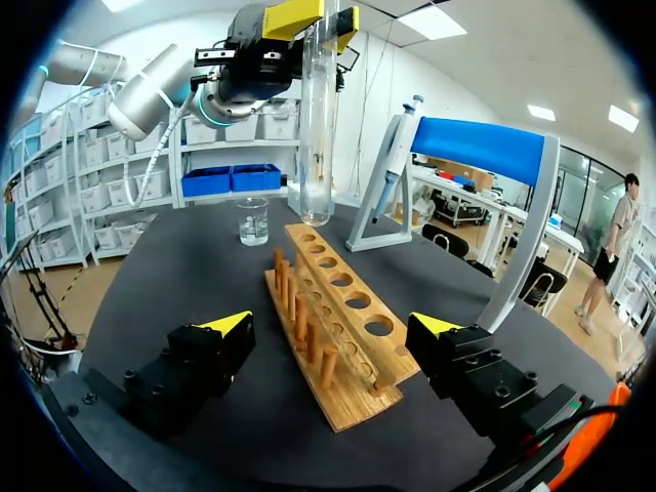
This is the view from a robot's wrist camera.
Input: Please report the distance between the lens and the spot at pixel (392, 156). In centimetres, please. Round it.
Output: 31 centimetres
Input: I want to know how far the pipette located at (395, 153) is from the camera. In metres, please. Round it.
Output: 0.31 metres
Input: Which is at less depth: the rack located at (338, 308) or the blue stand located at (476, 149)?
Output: the rack
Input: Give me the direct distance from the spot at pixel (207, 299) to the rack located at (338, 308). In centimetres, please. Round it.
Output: 20 centimetres
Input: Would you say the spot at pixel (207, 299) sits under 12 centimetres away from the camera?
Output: no
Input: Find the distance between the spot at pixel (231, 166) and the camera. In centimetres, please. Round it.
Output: 194 centimetres
